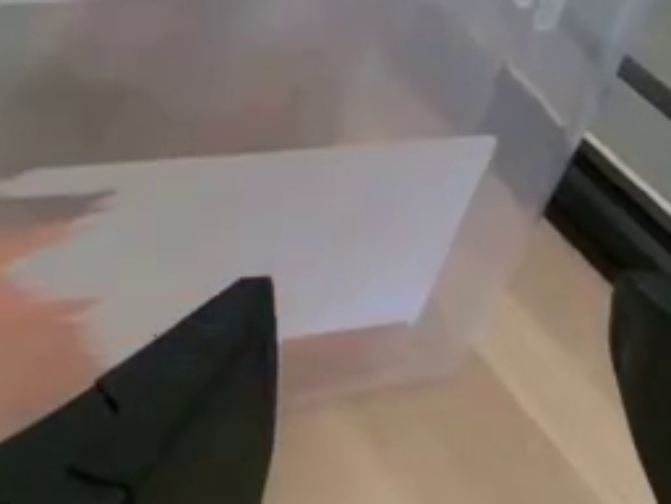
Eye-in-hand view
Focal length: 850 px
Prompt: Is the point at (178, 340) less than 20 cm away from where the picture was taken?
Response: Yes.

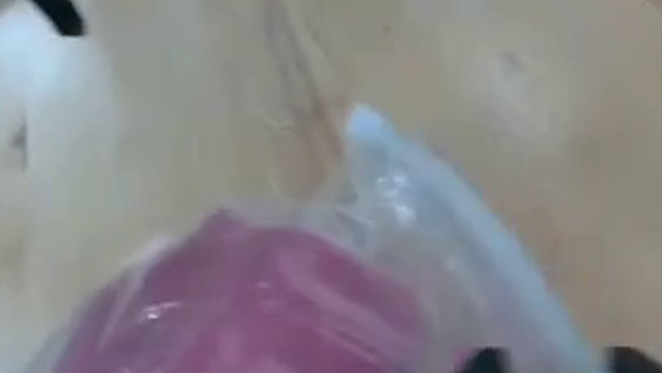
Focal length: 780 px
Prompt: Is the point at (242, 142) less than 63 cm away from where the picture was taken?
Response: Yes.

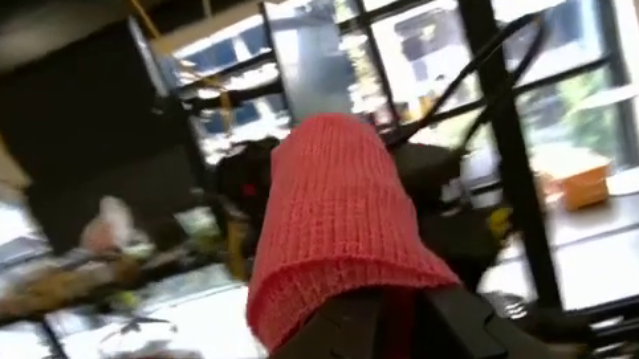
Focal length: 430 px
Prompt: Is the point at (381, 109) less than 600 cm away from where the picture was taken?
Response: Yes.

